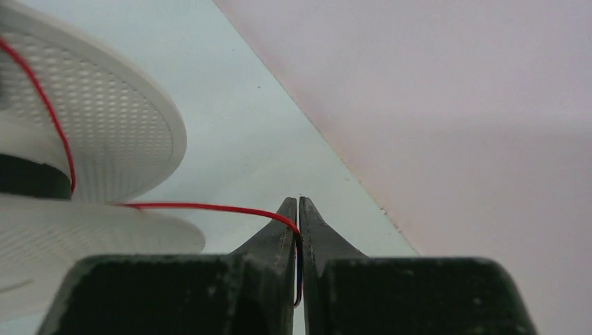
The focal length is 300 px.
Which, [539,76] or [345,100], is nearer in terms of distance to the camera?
[539,76]

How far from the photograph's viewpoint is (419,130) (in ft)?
1.843

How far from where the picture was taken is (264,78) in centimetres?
63.7

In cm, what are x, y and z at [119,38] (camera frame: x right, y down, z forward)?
(-27.6, -20.2, 45.8)

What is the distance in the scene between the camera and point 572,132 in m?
0.447

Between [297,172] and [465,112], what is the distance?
307 millimetres

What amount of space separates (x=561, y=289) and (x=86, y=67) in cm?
73.8

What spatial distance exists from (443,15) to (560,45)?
0.538 ft

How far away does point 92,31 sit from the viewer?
1.428 ft

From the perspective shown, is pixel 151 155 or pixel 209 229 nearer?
pixel 151 155

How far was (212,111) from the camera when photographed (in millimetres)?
492

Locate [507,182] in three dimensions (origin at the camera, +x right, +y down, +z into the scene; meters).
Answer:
(0.363, 0.023, 0.515)

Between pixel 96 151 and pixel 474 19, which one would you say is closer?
pixel 96 151

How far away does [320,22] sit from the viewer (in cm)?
58.7

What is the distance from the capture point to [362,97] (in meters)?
0.596

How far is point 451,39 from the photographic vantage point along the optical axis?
19.06 inches

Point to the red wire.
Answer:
(202, 206)

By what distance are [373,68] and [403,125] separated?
12.2 centimetres
